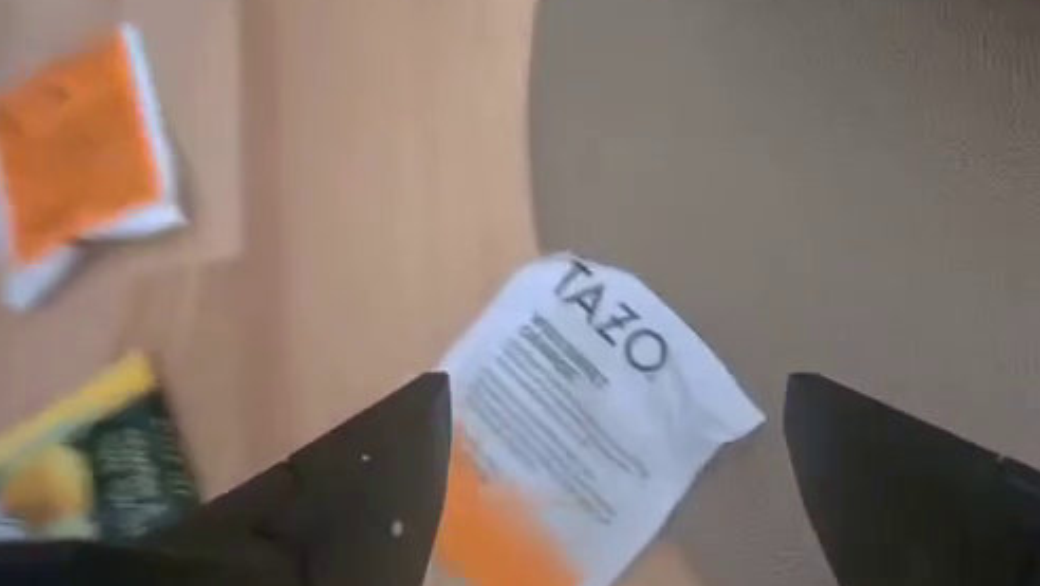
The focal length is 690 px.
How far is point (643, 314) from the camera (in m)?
0.165
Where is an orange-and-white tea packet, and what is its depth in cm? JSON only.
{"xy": [578, 438], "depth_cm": 16.4}
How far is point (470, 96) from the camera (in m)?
0.192
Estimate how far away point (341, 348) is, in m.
0.183
